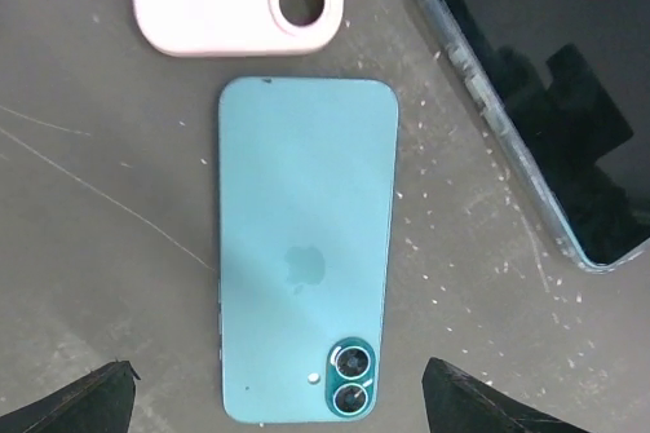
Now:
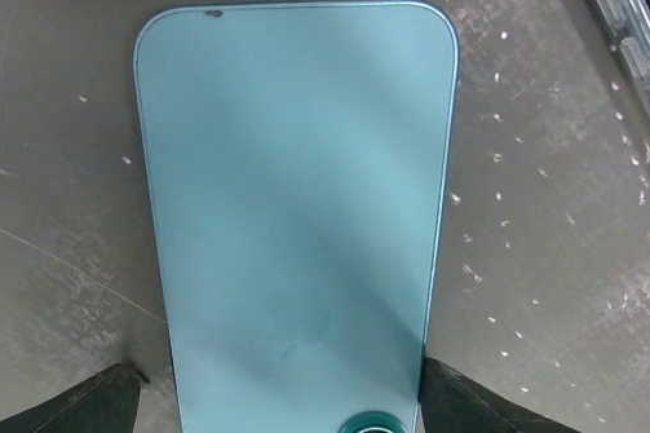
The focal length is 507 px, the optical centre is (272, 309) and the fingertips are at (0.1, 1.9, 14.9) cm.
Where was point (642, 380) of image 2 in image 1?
[523, 324]
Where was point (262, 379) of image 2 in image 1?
[279, 310]
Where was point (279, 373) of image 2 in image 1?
[291, 306]
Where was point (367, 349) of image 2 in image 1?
[348, 290]
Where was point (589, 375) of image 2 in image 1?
[489, 320]
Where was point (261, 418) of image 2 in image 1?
[277, 341]
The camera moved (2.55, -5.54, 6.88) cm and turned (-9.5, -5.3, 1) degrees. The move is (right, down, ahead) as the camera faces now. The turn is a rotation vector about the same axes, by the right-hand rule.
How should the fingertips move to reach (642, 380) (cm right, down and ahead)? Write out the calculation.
Same point in image 1: (523, 324)
Lens distortion: small
Without the rotation = (523, 324) rotated by (9.5, 5.3, -1) degrees = (587, 233)
Disparity in y = 233 - 380 = -147 px
Pixels from centre = 233 - 309 = -76 px
Depth = (focal length * move down - pixels from centre * move ahead) / disparity = (507 * (-5.54) - (-76) * 6.88) / (-147) = (-2808.78 - (-522.88)) / (-147) = -2285.9 / (-147) = 15.6 cm
Right of the camera: about 11.6 cm
Down from the camera: about 2.2 cm
From the fingertips = (right, down, depth) - fingertips = (11.6, 2.2, 15.6) - (0.1, 1.9, 14.9) = (11.5, 0.3, 0.7) cm
Is that point where the fingertips would close? no
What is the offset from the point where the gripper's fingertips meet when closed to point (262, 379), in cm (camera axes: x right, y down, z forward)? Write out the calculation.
Same point in image 1: (279, 310)
Lens distortion: small
Without the rotation = (279, 310) rotated by (9.5, 5.3, -1) degrees = (326, 224)
Disparity in y = 224 - 379 = -155 px
Pixels from centre = 224 - 309 = -85 px
Depth = (focal length * move down - pixels from centre * move ahead) / disparity = (507 * (-5.54) - (-85) * 6.88) / (-155) = (-2808.78 - (-584.8)) / (-155) = -2223.98 / (-155) = 14.3 cm
Right of the camera = (x - centre x) * depth / focal length = (262 - 272) * 14.3 / 507 = -0.3 cm
Down from the camera = (y - centre y) * depth / focal length = (379 - 309) * 14.3 / 507 = 2.0 cm
From the fingertips = (right, down, depth) - fingertips = (-0.3, 2.0, 14.3) - (0.1, 1.9, 14.9) = (-0.4, 0.1, -0.6) cm
Is that point where the fingertips would close? yes
